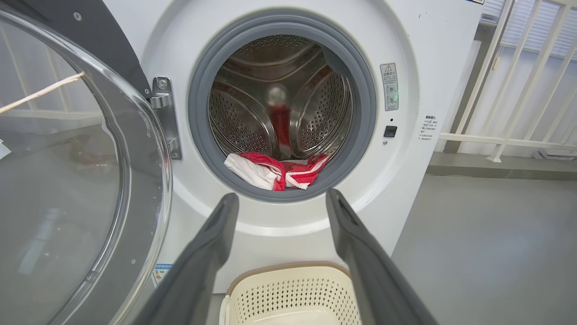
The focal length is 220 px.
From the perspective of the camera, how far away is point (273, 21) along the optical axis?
1.002 feet

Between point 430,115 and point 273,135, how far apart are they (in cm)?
44.8

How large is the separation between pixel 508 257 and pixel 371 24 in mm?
898

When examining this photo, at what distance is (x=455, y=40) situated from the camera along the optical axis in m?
0.32

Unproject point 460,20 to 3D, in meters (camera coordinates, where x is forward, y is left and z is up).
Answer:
(0.308, -0.256, 0.200)

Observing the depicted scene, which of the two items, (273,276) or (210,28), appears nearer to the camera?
(210,28)

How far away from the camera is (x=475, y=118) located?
1033 mm

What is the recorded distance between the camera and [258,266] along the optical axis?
0.48 metres

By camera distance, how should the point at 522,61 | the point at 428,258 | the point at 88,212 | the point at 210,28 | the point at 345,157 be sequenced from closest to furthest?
the point at 88,212 < the point at 210,28 < the point at 345,157 < the point at 428,258 < the point at 522,61

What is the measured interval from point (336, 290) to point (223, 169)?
369 millimetres

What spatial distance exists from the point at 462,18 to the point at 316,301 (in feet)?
1.98

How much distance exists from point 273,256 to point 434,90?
1.416ft

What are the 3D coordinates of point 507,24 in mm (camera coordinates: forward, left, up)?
(840, -915, 546)

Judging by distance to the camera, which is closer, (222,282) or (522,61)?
(222,282)

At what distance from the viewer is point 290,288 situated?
1.591 feet

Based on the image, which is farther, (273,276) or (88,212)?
(273,276)

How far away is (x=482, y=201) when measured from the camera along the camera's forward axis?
976mm

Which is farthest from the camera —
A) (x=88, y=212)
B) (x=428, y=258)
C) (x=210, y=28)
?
(x=428, y=258)

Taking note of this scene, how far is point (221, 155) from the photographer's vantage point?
1.335 feet

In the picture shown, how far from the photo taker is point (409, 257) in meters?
0.67

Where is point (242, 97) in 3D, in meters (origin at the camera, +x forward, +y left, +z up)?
(0.640, 0.126, 0.173)

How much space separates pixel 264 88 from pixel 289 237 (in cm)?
41.3

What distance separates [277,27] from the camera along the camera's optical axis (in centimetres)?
30.3
